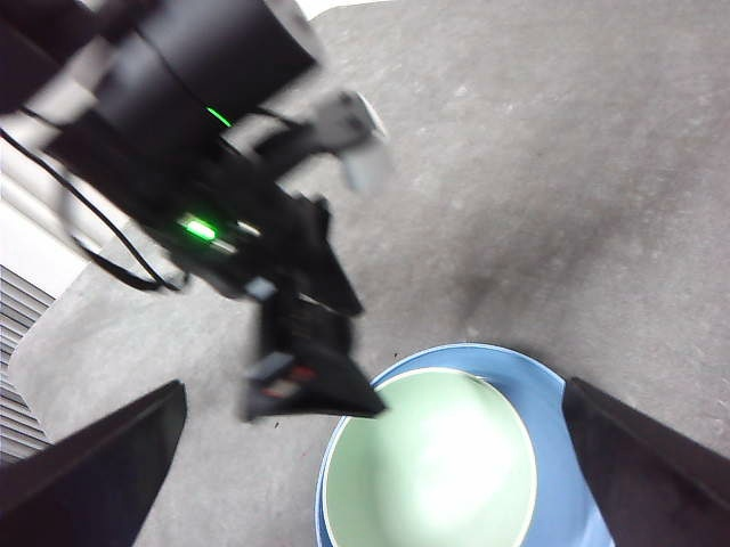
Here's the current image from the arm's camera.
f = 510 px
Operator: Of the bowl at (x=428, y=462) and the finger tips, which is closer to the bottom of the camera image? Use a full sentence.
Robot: The bowl at (x=428, y=462) is nearer the bottom of the camera image than the finger tips.
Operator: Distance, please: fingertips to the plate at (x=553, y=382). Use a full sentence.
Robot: Measured from the fingertips, the plate at (x=553, y=382) is 0.254 meters away.
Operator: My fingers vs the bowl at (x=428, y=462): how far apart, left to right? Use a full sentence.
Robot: I need to move sideways to line up with the bowl at (x=428, y=462), and the move is 0.038 meters right.
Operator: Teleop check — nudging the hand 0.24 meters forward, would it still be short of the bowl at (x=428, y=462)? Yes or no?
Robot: No
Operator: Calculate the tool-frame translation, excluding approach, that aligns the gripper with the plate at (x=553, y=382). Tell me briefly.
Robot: Go 0.119 meters right and 0.121 meters down.
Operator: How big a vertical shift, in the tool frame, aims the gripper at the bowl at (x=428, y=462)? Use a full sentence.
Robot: In the wrist view, the vertical jog that puts the tool tip in line with the bowl at (x=428, y=462) is 0.186 meters down.
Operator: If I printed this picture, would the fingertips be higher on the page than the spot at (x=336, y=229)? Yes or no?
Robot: No.
